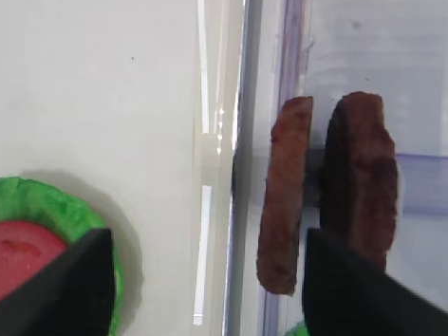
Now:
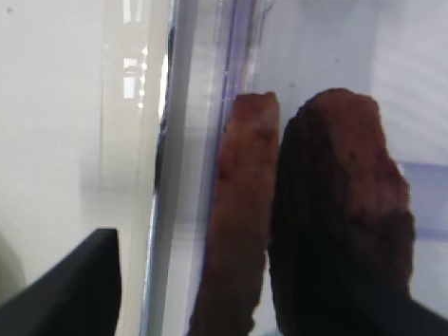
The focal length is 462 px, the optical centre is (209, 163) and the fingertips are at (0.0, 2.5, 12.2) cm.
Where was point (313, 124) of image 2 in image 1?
[338, 116]
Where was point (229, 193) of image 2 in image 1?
[278, 148]
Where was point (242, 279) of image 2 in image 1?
[288, 200]
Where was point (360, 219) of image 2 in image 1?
[359, 163]
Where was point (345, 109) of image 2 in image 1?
[357, 102]
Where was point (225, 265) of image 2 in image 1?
[277, 191]
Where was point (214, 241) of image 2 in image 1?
[271, 178]
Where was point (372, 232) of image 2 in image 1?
[366, 169]
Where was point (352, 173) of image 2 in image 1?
[357, 137]
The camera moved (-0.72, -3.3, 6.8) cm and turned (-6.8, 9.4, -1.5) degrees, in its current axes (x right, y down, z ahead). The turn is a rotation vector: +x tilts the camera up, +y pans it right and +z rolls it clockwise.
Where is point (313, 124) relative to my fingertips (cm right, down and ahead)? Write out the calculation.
Match in image 1: (338, 116)
Lens distortion: small
With the camera's turn undone = (338, 116) rotated by (6.8, -9.4, 1.5) degrees = (263, 64)
Parallax in y = 64 - 124 = -60 px
Pixels from centre = 64 - 163 = -99 px
Depth = (focal length * move down - pixels from centre * move ahead) / parallax = (462 * (-3.3) - (-99) * 6.8) / (-60) = (-1524.6 - (-673.2)) / (-60) = -851.4 / (-60) = 14.2 cm
Right of the camera = (x - centre x) * depth / focal length = (313 - 209) * 14.2 / 462 = 3.2 cm
Down from the camera = (y - centre y) * depth / focal length = (124 - 163) * 14.2 / 462 = -1.2 cm
From the fingertips = (right, down, depth) - fingertips = (3.2, -1.2, 14.2) - (0.0, 2.5, 12.2) = (3.2, -3.7, 2.0) cm
If I closed now, would that point be between the fingertips? no
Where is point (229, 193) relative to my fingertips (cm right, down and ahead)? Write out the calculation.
Match in image 1: (278, 148)
Lens distortion: small
With the camera's turn undone = (278, 148) rotated by (6.8, -9.4, 1.5) degrees = (203, 94)
Parallax in y = 94 - 193 = -99 px
Pixels from centre = 94 - 163 = -69 px
Depth = (focal length * move down - pixels from centre * move ahead) / parallax = (462 * (-3.3) - (-69) * 6.8) / (-99) = (-1524.6 - (-469.2)) / (-99) = -1055.4 / (-99) = 10.7 cm
Right of the camera = (x - centre x) * depth / focal length = (229 - 209) * 10.7 / 462 = 0.5 cm
Down from the camera = (y - centre y) * depth / focal length = (193 - 163) * 10.7 / 462 = 0.7 cm
From the fingertips = (right, down, depth) - fingertips = (0.5, 0.7, 10.7) - (0.0, 2.5, 12.2) = (0.5, -1.8, -1.5) cm
If I closed now, would that point be between the fingertips? no
